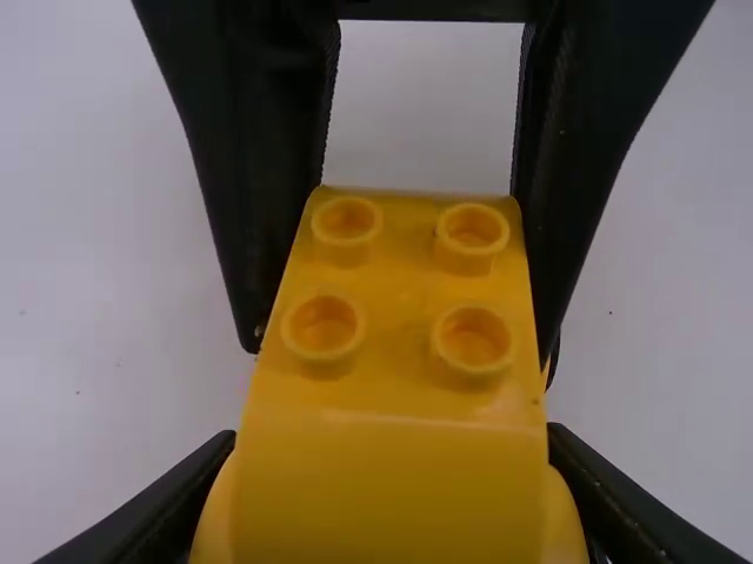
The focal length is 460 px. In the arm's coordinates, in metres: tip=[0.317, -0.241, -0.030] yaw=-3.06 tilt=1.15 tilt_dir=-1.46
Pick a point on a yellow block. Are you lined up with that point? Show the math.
Yellow block: at (391, 447)
Going straight down, the gripper lands at: (389, 452)
Error right in the picture ~ 0.004 m
Error up in the picture ~ -0.013 m
Picture right, in the arm's axes = (cos(yaw), sin(yaw)) = (cos(-3.06), sin(-3.06)) = (-0.997, -0.082)
Picture up, in the arm's axes = (-sin(yaw), cos(yaw)) = (0.082, -0.997)
Move = error right * picture right + error up * picture up = 0.004 * (-0.997, -0.082) + (-0.013) * (0.082, -0.997) = (-0.005, 0.013) m
New position = tip + move = (0.317, -0.241) + (-0.005, 0.013) = (0.312, -0.228) m
Length of the move = sqrt((-0.005)**2 + 0.013**2) = 0.014 m
Lined up (within 0.02 m)? 0.014 < 0.02, so yes
